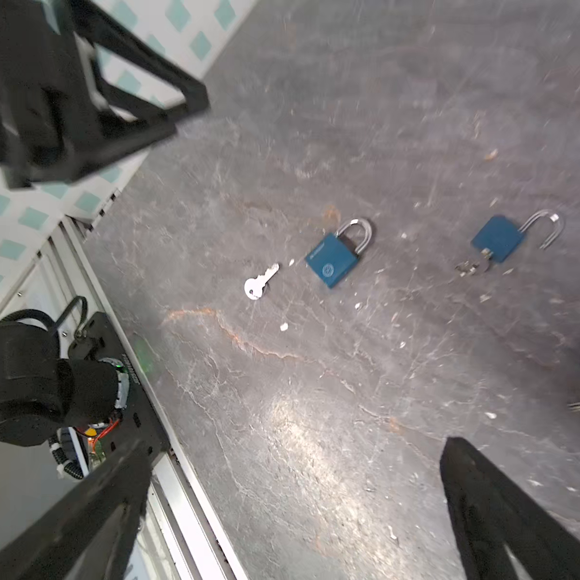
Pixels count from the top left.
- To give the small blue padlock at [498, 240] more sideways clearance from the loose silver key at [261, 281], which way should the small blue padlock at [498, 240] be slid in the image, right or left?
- Right.
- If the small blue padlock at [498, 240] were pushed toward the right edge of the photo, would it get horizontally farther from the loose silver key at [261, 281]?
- Yes.
